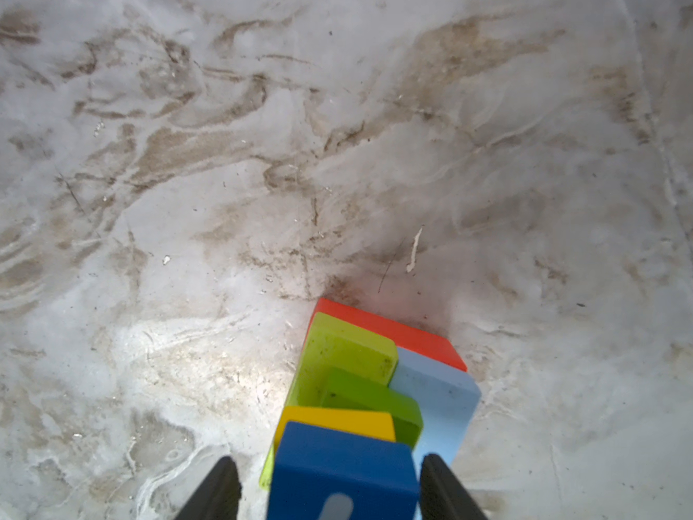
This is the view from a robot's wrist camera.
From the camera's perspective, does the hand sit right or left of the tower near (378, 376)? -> Left.
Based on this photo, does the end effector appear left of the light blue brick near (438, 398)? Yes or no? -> Yes.
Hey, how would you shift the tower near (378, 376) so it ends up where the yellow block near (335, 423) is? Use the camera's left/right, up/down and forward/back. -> 14 mm left; 5 mm down; 23 mm back.
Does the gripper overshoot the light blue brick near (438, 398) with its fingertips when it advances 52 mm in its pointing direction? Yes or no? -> Yes.
